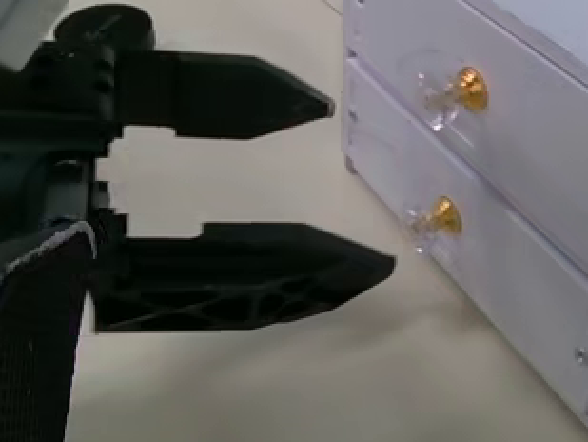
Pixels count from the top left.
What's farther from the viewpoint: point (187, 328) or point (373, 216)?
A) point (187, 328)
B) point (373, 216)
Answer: B)
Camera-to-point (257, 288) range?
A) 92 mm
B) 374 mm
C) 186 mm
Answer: C)
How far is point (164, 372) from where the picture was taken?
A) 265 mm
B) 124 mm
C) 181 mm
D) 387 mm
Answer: A)
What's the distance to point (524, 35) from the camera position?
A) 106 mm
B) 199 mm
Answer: B)
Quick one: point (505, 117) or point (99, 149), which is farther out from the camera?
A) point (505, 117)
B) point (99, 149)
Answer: A)
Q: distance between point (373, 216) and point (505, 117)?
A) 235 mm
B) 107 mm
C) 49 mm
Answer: B)
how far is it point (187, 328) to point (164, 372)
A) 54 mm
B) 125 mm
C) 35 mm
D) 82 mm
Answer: D)
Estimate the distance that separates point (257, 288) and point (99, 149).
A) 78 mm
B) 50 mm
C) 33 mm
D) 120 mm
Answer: B)
